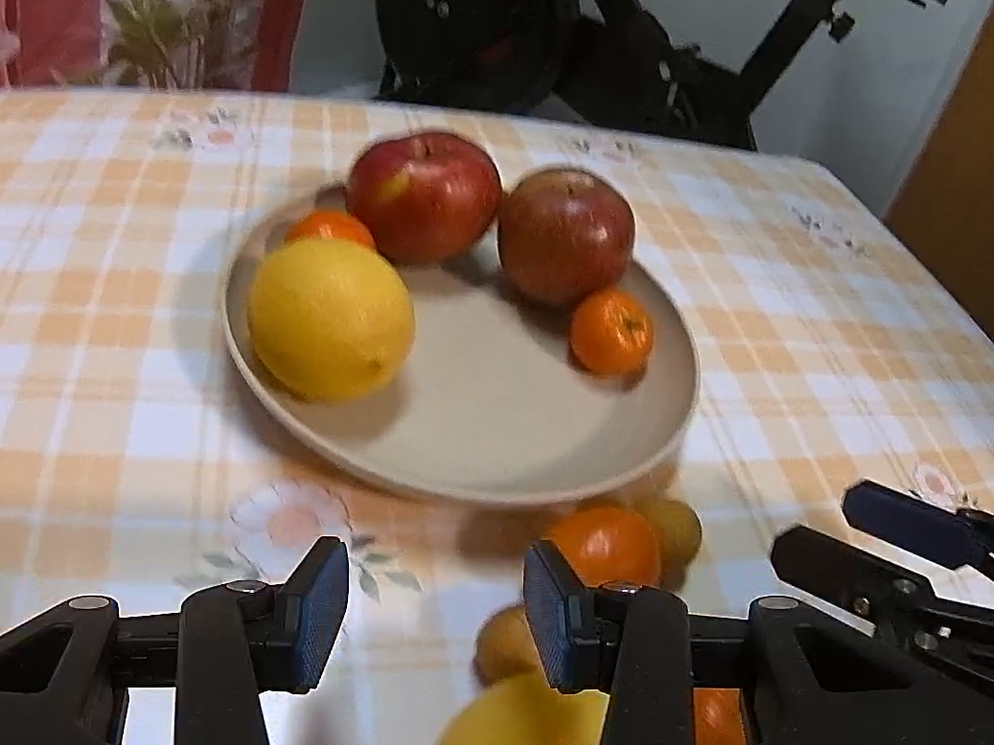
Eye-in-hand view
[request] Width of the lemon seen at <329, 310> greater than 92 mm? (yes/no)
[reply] no
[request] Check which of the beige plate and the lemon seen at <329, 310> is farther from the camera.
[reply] the beige plate
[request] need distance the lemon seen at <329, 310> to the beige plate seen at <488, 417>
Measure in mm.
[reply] 79 mm
